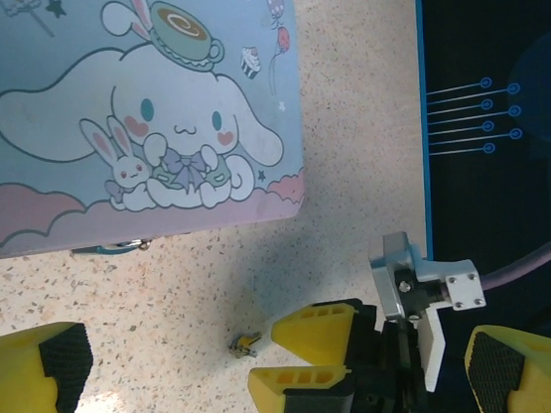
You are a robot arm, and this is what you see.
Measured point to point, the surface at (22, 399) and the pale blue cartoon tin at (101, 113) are three inches apart.
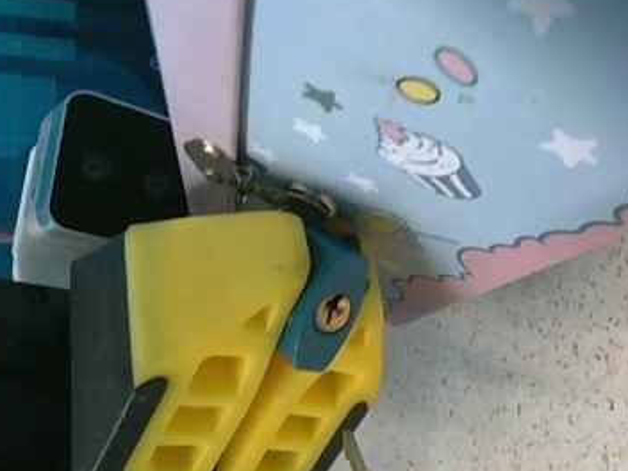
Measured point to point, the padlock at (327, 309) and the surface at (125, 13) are twenty-nine inches apart.
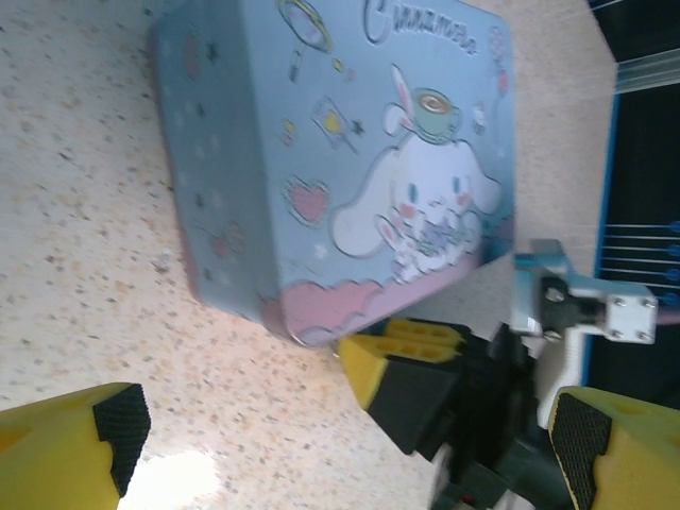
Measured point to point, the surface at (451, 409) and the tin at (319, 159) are six inches apart.
